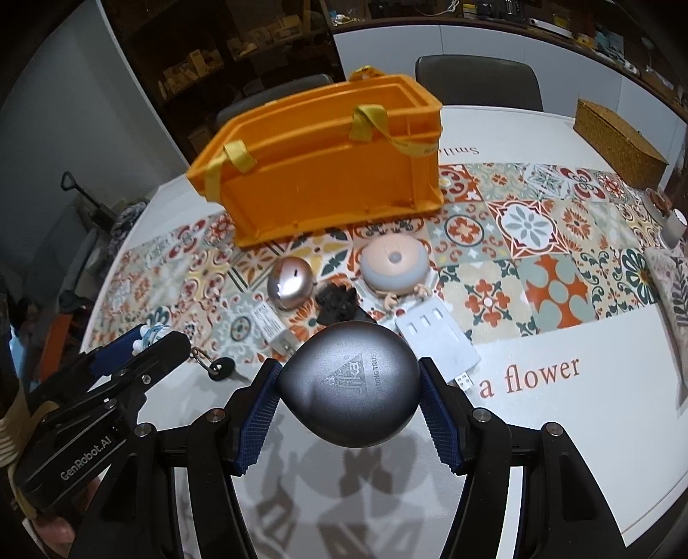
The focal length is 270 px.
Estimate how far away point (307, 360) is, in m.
0.100
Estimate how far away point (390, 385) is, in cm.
9.3
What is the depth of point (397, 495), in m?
0.175
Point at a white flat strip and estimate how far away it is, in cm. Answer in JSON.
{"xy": [434, 339], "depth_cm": 22.1}
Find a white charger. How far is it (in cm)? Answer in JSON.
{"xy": [270, 329], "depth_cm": 24.1}
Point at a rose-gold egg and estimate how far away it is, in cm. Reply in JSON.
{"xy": [290, 282], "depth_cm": 27.5}
